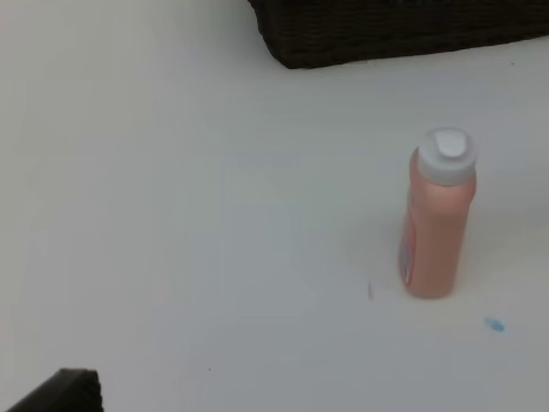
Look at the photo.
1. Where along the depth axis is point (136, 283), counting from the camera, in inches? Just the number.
17.4
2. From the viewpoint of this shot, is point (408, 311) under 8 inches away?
no
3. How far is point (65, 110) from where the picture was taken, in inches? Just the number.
21.8
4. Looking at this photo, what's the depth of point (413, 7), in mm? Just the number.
522
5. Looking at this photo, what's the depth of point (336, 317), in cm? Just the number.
41.4
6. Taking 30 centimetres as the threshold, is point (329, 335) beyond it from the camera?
yes
